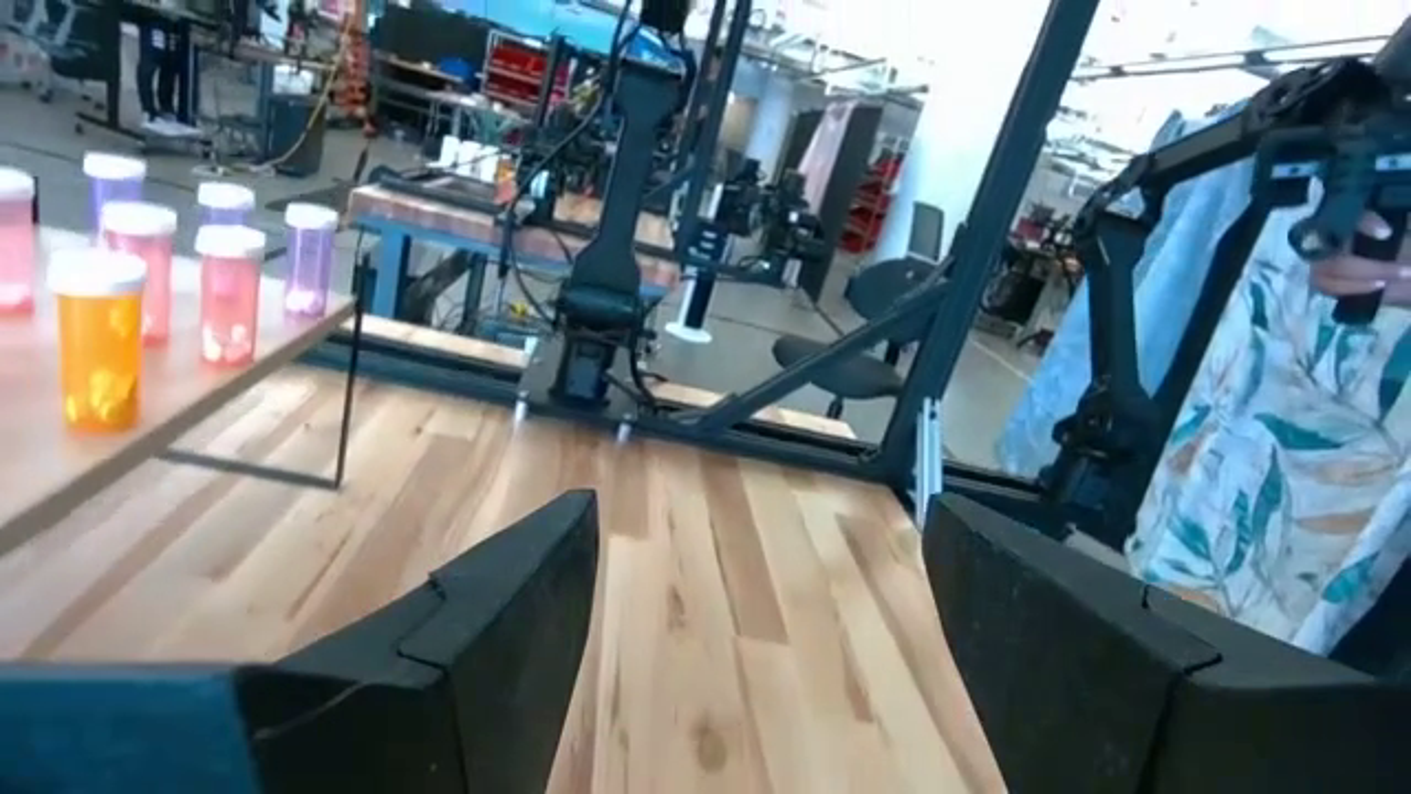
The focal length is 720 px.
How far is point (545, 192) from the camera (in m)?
1.641
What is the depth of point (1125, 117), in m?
4.574
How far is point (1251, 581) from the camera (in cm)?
236.9
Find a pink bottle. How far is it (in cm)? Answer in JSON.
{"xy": [228, 243], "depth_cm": 33.0}
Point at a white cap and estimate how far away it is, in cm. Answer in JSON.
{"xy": [91, 272], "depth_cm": 24.8}
